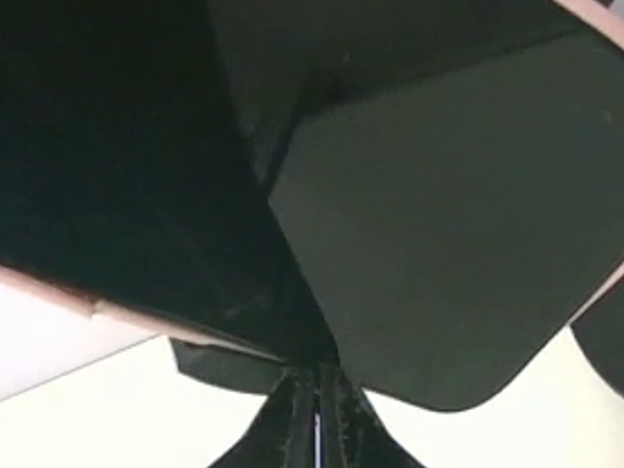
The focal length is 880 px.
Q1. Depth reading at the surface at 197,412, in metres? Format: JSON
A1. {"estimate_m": 0.482}

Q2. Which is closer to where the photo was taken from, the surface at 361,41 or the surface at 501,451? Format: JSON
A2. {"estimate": "surface at 361,41"}

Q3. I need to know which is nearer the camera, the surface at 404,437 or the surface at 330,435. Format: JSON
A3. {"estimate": "surface at 330,435"}

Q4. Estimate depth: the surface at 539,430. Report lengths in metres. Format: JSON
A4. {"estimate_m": 0.327}

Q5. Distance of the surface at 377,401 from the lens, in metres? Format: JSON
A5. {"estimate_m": 0.388}

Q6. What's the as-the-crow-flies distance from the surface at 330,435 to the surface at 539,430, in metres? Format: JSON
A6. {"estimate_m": 0.238}

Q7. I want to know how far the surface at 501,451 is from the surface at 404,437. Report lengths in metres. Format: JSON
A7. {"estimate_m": 0.050}

